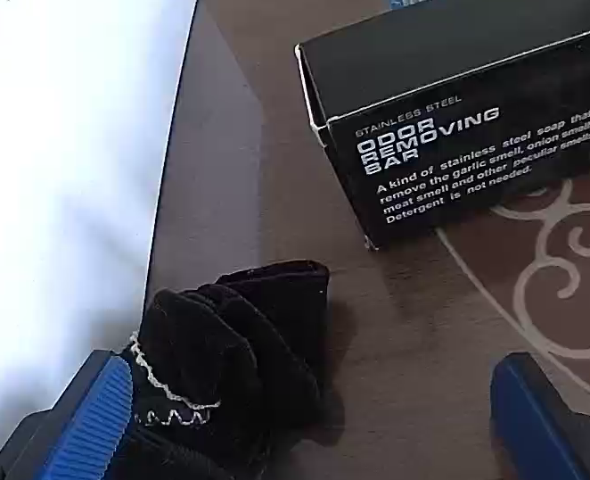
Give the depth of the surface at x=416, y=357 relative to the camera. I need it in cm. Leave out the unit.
14.9
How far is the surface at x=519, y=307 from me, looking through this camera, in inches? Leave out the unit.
5.7
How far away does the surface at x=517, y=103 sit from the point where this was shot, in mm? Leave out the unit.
125
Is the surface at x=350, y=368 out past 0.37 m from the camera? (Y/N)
N.
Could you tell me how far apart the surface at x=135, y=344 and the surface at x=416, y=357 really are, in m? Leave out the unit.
0.076
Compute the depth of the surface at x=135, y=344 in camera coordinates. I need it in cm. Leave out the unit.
13.8
